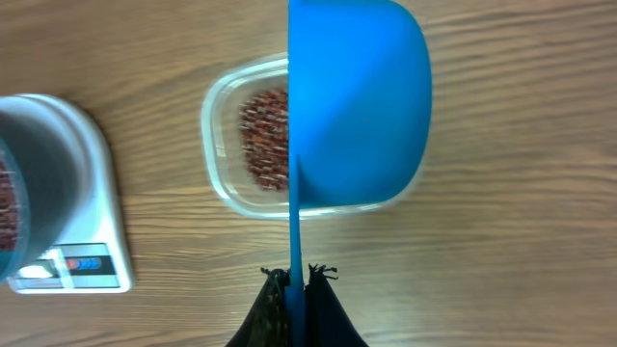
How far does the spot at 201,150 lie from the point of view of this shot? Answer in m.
0.318 m
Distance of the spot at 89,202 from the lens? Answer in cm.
32.2 cm
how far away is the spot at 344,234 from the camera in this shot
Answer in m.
0.305 m
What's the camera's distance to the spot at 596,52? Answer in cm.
25.0 cm
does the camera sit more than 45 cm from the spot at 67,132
No
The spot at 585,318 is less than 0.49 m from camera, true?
Yes
